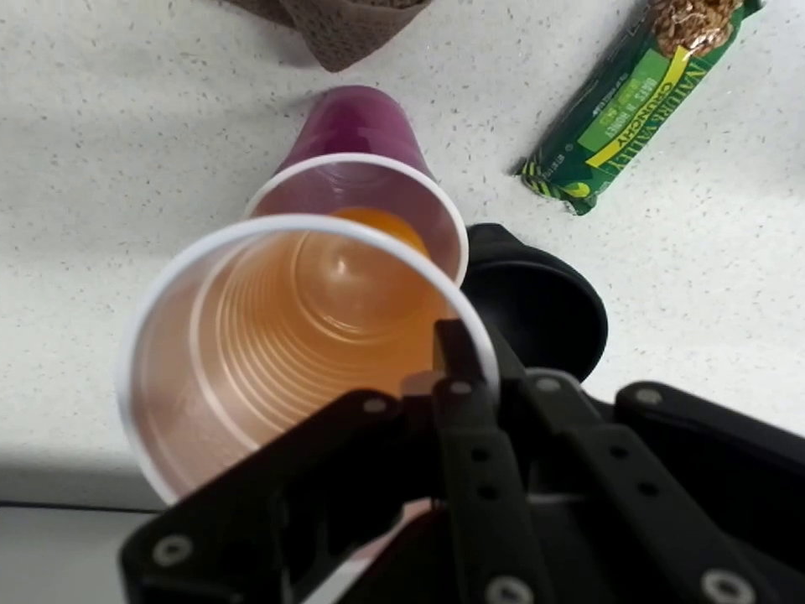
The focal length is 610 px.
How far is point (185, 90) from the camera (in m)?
0.329
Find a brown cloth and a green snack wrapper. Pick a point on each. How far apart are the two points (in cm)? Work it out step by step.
Brown cloth: pixel (345, 28), depth ≈ 26.2 cm
Green snack wrapper: pixel (669, 49), depth ≈ 28.4 cm
Gap across the image ≈ 14.9 cm
Depth gap = 28.4 - 26.2 = 2.2 cm
Straight-line distance = √(gap across the image² + depth gap²) = √(14.9² + 2.2²) = 15.1 cm
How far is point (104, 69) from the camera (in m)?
0.323
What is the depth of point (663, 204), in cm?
35.9
